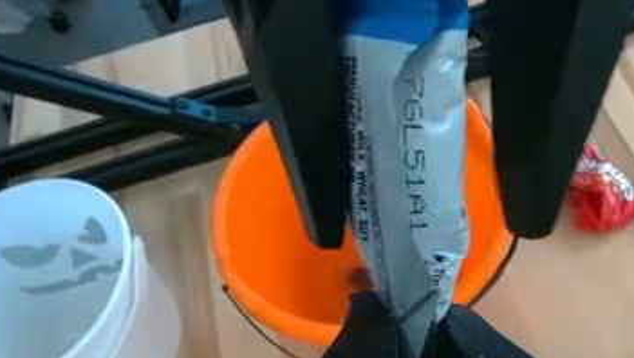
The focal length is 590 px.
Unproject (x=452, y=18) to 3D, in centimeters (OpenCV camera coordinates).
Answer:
(1.9, -2.3, 8.5)

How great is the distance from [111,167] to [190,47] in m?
0.167

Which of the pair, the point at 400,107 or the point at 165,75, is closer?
the point at 400,107

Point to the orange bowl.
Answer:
[475,255]

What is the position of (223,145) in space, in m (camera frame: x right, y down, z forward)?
(-0.080, -0.028, 0.529)

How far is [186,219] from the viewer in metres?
0.517

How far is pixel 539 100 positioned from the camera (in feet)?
0.320

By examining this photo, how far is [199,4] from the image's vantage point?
1.731 m

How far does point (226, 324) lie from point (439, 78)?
39.3 centimetres

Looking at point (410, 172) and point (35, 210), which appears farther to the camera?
point (35, 210)

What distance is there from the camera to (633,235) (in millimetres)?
409

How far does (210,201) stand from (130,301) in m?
0.174

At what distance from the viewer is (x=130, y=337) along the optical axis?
0.370 metres

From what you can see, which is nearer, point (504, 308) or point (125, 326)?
point (125, 326)

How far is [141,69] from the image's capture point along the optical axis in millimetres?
646

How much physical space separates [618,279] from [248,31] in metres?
0.387

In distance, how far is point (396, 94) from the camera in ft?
0.279

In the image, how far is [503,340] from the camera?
0.272ft
